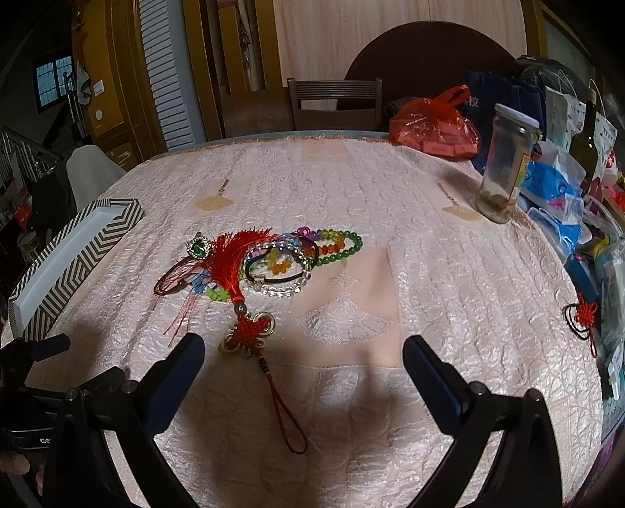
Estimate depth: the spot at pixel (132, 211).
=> Around 326 millimetres.
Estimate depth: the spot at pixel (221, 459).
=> Around 117 millimetres.
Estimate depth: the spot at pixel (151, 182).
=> Around 478 millimetres.
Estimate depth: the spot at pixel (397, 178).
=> Around 365 millimetres.
